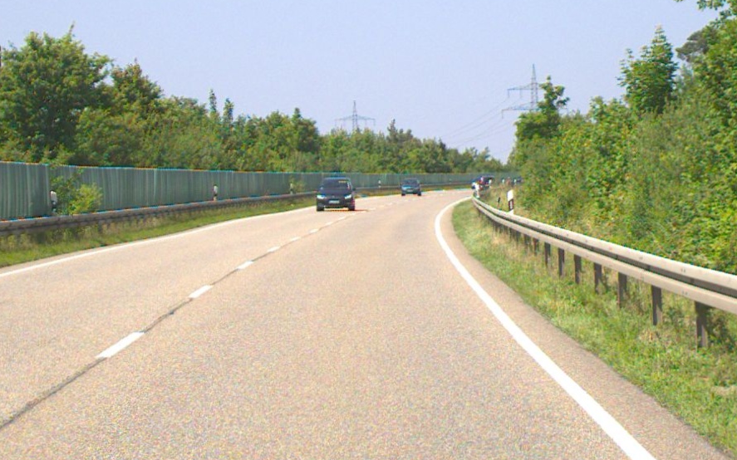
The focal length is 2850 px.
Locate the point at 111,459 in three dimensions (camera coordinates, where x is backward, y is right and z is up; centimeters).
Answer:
(-1554, -140, -125)

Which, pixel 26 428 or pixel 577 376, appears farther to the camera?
pixel 577 376

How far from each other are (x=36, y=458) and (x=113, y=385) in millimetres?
5307

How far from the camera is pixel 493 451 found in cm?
1625

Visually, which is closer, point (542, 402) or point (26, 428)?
point (26, 428)

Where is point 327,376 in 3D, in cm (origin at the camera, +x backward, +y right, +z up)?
(-2198, -32, -112)

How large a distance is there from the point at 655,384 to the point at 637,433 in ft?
12.5

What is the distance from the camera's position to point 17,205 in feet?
187

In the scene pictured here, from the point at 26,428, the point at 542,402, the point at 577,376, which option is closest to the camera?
the point at 26,428

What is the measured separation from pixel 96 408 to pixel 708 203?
31.3m

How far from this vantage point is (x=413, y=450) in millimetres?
16238

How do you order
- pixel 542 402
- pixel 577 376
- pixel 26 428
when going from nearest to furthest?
pixel 26 428 → pixel 542 402 → pixel 577 376

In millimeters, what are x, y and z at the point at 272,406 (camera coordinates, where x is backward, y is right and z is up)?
(-19266, -646, -1188)

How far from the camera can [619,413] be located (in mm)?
18676

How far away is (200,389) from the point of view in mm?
20658

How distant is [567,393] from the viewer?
20.1 metres

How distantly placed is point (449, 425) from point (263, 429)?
1.21 metres

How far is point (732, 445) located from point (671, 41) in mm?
48307

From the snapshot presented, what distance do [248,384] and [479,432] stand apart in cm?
401

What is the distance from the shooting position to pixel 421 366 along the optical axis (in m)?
23.1

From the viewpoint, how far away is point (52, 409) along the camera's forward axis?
747 inches

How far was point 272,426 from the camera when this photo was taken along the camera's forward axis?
1770 centimetres
